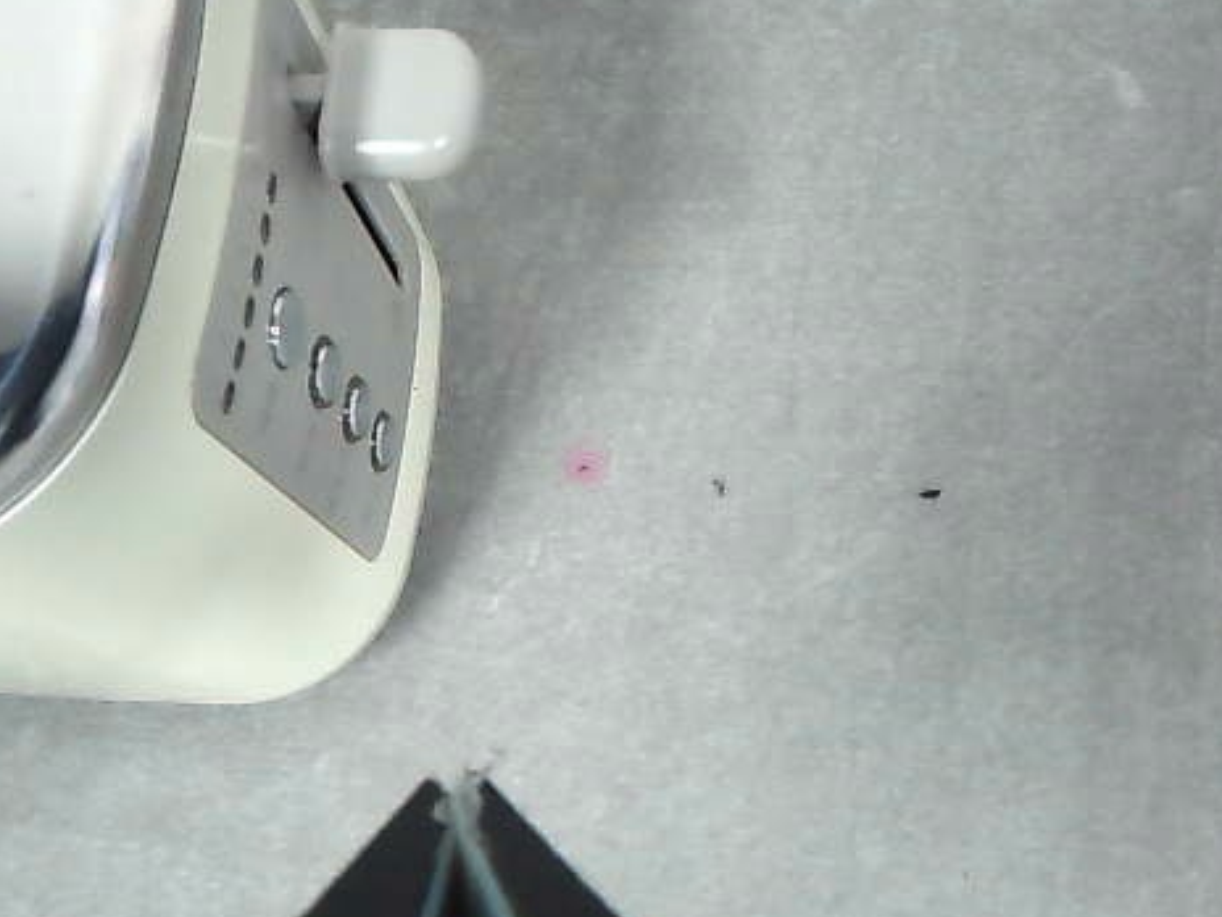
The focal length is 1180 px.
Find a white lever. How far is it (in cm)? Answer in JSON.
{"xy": [401, 98], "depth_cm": 21.2}
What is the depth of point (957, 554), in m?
0.306
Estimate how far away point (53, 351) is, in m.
0.161
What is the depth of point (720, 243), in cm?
33.7
